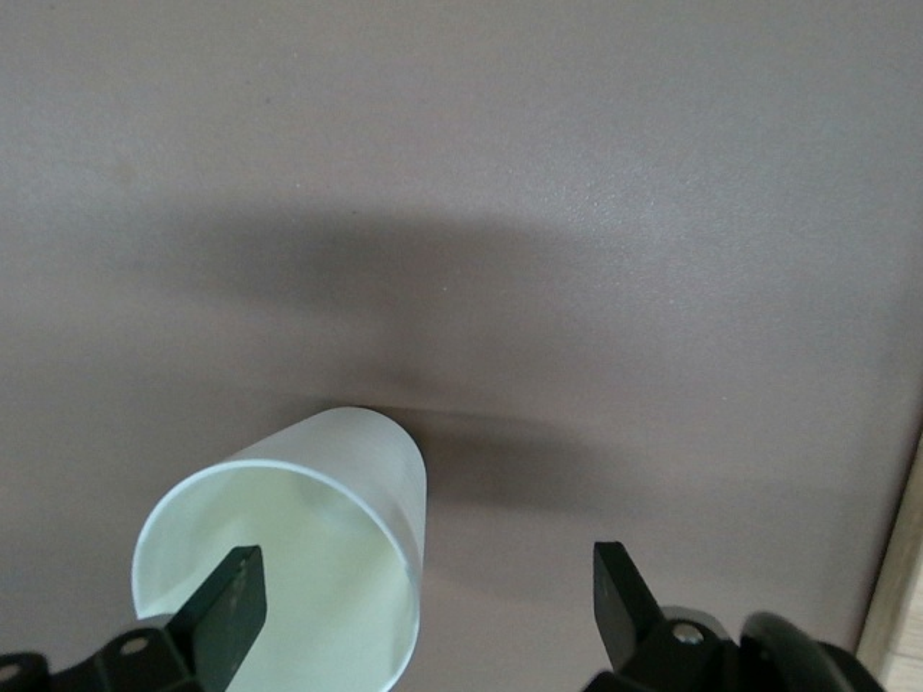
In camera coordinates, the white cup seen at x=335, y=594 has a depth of 187mm.
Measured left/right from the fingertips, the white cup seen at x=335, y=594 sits 33mm to the left.
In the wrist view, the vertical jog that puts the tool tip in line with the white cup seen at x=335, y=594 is 26mm down.
